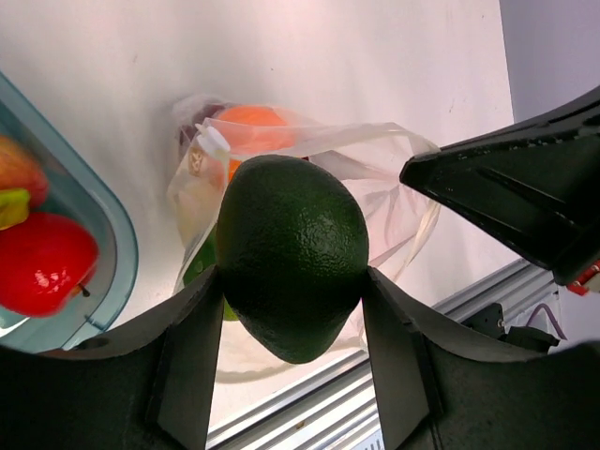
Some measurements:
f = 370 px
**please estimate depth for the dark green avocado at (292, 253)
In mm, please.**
Around 116mm.

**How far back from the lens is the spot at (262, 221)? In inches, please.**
4.6in from the camera.

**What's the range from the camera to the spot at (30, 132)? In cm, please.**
The camera is 25.1cm from the spot at (30, 132).

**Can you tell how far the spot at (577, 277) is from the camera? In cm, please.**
Depth: 15.3cm.

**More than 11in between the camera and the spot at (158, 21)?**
yes

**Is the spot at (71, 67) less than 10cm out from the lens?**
no

